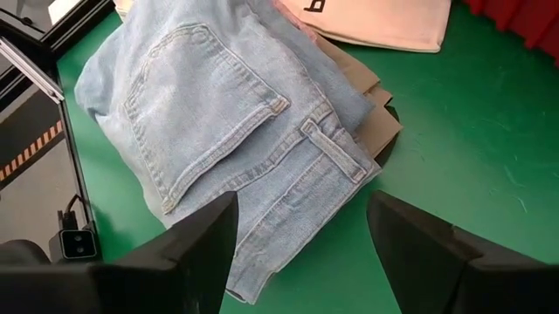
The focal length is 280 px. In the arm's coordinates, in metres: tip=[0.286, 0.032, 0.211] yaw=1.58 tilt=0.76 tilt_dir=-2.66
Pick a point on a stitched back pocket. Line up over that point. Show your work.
Stitched back pocket: at (205, 108)
Spot straight below the gripper: (370, 232)
Error right in the picture ≈ -0.127 m
Error up in the picture ≈ 0.110 m
Picture right, in the arm's axes = (cos(yaw), sin(yaw)) = (cos(1.58), sin(1.58)) = (-0.009, 1.000)
Picture up, in the arm's axes = (-sin(yaw), cos(yaw)) = (-1.000, -0.009)
Move = error right × picture right + error up × picture up = -0.127 × (-0.009, 1.000) + 0.110 × (-1.000, -0.009) = (-0.109, -0.128) m
Goal = tip + move = (0.286, 0.032) + (-0.109, -0.128) = (0.177, -0.096) m
Length of the move = √((-0.109)² + (-0.128)²) = 0.168 m
Lined up to begin with (within 0.02 m)? 0.168 ≥ 0.02, so no
